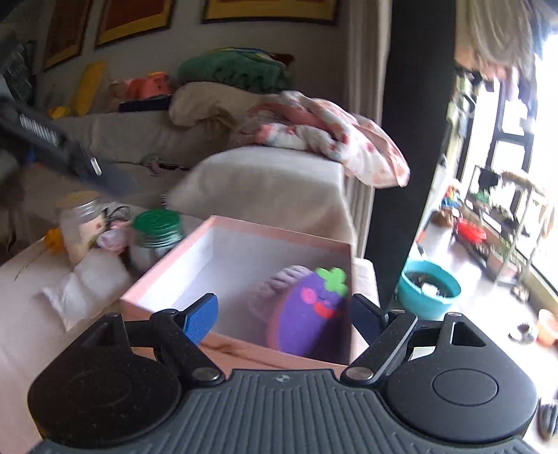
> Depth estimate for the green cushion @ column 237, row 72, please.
0.87 m
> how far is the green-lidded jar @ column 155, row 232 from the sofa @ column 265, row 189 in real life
0.20 m
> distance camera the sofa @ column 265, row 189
0.41 m
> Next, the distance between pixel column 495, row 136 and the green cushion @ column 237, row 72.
2.93 m
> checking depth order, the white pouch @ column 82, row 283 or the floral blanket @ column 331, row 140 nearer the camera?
the white pouch
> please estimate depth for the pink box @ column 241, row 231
0.36 m
